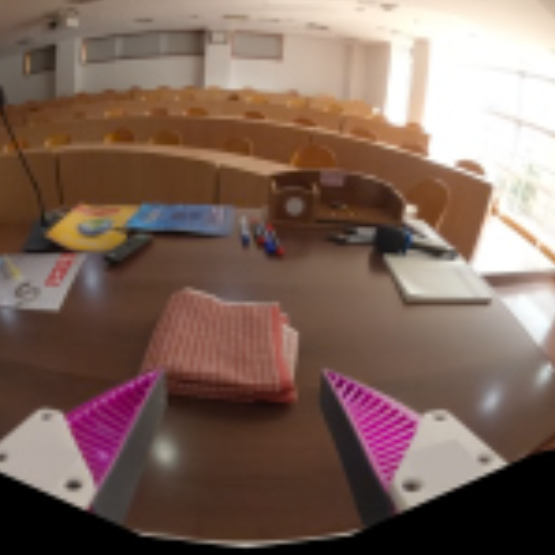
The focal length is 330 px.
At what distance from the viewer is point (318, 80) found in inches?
251.68

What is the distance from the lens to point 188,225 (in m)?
0.81

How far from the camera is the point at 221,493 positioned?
29.5cm

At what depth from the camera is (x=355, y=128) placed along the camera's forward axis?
3765 mm

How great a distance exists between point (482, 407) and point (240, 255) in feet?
1.92

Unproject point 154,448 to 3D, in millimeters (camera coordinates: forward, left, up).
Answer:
(327, 139, -206)

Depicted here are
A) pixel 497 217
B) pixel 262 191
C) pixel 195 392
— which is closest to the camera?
pixel 195 392

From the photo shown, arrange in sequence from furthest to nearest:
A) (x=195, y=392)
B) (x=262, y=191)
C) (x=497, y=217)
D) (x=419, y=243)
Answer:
(x=497, y=217) → (x=262, y=191) → (x=419, y=243) → (x=195, y=392)

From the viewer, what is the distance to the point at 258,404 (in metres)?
0.41

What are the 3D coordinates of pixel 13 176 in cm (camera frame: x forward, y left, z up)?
(226.7, 255.3, 93.6)

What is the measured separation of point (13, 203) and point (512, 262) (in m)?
5.36

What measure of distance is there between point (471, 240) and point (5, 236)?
4.35 m

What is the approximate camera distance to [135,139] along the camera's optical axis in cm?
327.5

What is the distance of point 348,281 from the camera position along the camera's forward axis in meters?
0.69

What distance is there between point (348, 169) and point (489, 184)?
4.483 feet

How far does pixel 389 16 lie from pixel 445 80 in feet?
6.48

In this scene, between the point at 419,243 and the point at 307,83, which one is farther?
the point at 307,83

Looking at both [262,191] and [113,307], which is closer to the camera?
[113,307]

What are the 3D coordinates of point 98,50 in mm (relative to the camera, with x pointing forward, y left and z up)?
(5114, 3905, 5055)

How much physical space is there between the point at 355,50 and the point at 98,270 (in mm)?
7782

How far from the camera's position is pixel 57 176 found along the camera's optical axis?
239.0cm

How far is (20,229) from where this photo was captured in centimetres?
249.1

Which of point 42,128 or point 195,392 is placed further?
point 42,128
